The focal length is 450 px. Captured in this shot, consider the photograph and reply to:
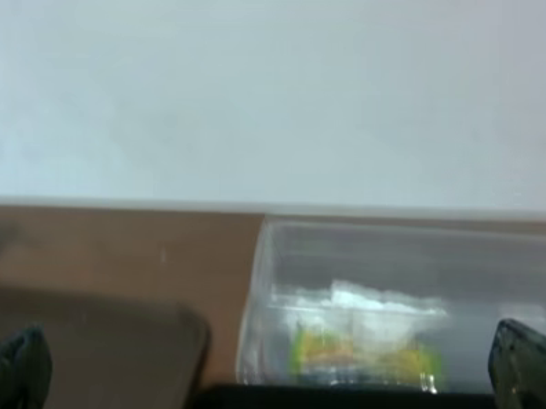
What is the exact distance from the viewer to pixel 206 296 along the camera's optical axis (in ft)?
1.655

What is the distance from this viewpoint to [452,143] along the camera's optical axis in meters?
0.626

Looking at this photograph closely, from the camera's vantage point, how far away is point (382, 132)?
0.621m

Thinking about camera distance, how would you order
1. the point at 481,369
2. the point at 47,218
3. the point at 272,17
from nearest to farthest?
1. the point at 481,369
2. the point at 272,17
3. the point at 47,218

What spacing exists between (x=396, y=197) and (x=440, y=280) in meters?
0.227

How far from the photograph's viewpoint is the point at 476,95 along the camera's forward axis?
595mm

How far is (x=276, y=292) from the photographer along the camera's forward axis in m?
0.485

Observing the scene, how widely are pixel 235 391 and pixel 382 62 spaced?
43.5 centimetres

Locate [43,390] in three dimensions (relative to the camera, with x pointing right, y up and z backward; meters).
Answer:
(-0.050, -0.041, -0.096)

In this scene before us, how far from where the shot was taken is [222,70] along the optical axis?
0.587m

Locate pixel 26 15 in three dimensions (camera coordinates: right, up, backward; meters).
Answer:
(-0.318, 0.244, -0.562)

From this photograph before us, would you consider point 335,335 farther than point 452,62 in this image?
No

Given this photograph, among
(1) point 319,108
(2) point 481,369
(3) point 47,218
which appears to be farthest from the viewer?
(3) point 47,218

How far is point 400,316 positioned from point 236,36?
388 mm

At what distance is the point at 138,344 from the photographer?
0.435 meters

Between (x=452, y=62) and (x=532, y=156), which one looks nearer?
(x=452, y=62)

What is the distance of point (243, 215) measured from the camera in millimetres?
671

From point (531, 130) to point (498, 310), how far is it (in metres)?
0.278

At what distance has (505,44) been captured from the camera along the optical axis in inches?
22.21

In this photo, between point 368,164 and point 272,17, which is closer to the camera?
point 272,17

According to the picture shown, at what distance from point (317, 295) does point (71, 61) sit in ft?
1.454

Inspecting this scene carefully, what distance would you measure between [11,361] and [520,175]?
69.4 cm

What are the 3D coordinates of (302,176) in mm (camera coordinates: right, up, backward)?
(43, 40, -655)
